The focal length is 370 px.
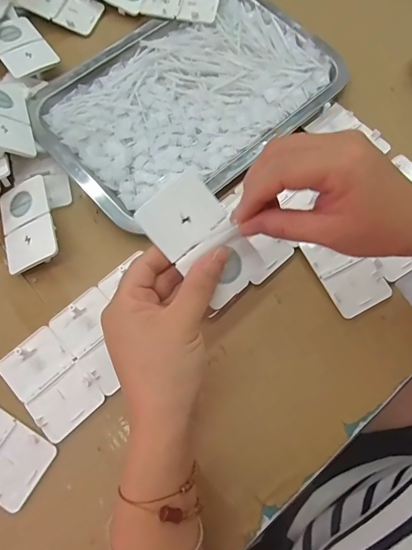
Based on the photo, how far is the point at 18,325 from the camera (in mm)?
334

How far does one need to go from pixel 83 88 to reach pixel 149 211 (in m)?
0.252

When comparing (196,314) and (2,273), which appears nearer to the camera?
(196,314)

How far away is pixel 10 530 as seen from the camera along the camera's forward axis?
0.911 feet

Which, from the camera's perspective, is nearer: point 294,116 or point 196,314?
point 196,314

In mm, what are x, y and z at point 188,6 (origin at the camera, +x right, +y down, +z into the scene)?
(-20, -309, 436)

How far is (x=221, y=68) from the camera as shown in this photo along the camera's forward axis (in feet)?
1.357

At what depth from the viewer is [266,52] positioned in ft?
1.388

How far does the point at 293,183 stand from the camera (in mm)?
205

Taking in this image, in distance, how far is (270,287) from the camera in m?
0.341

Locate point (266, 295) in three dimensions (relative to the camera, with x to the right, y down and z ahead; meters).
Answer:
(0.056, 0.019, 0.338)

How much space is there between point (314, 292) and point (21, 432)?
0.896ft

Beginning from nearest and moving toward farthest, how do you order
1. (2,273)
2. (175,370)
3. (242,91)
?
1. (175,370)
2. (2,273)
3. (242,91)

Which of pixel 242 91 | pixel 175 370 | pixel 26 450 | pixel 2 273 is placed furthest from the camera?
pixel 242 91

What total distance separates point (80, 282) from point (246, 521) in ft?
0.797

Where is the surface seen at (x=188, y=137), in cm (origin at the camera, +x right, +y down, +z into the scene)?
(-1.8, -14.4, 39.4)

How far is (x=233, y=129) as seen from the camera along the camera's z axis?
1.282 ft

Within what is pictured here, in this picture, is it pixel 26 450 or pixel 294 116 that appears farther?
pixel 294 116

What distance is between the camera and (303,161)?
0.200m

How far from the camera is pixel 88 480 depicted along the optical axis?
0.292 metres

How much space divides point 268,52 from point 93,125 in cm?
21.3

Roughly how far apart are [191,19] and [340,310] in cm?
36.3

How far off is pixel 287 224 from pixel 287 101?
23.1cm
